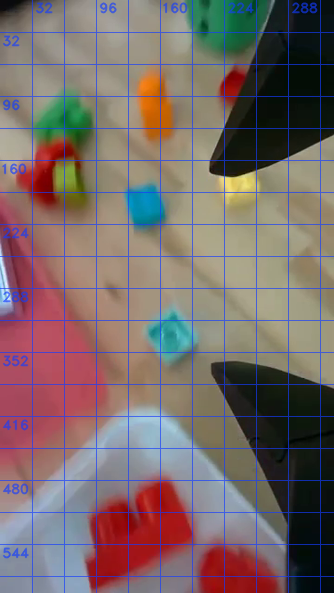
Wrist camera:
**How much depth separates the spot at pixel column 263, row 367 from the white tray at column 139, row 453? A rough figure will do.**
12 cm, approximately.

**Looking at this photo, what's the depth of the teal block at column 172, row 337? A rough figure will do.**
Around 23 cm.

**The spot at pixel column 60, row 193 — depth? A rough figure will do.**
The camera is 29 cm from the spot at pixel column 60, row 193.

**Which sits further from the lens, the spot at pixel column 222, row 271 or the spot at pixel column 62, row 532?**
Probably the spot at pixel column 222, row 271.

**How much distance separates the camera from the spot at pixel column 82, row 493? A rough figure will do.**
22 cm or so.

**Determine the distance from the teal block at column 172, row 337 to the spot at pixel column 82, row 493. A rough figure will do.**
Looks like 13 cm.

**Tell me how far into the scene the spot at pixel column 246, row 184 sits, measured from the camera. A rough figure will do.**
It's 28 cm away.

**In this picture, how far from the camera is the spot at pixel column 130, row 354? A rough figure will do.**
Approximately 25 cm.

